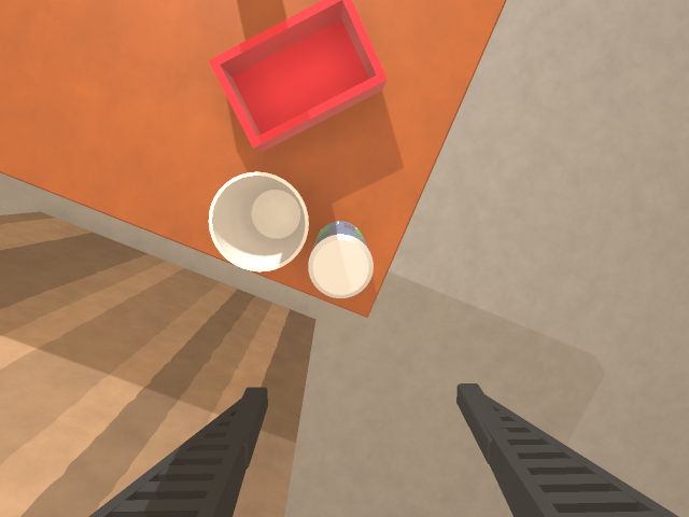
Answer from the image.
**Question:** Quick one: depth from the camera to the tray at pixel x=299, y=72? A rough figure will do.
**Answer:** 443mm

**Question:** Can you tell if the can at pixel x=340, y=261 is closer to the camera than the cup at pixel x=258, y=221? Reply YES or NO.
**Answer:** YES

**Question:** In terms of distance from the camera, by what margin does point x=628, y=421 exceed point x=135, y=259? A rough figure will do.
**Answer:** 216mm

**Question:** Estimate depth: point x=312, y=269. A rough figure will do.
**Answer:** 345mm

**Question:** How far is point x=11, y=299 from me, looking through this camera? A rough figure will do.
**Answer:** 800mm

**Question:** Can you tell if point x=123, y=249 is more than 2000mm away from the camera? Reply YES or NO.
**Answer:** NO

